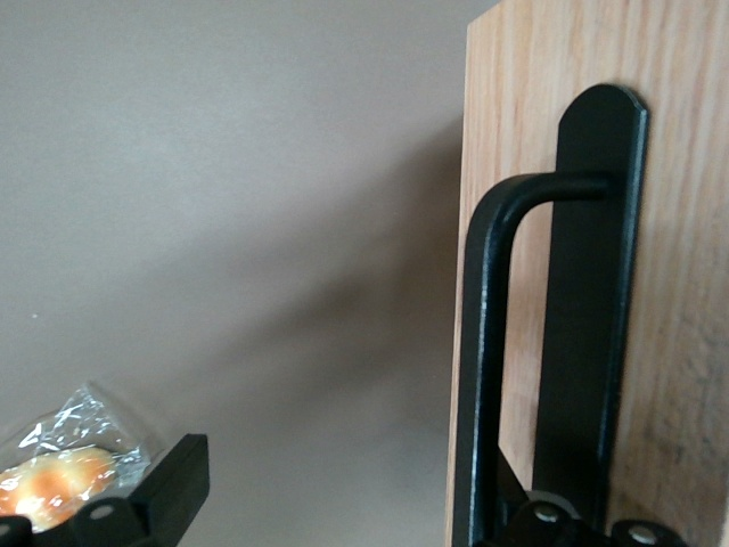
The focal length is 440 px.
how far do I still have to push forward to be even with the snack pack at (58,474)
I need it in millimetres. 145 mm
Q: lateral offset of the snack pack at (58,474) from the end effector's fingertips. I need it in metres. left 0.215 m
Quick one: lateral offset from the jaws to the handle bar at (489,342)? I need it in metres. right 0.040 m
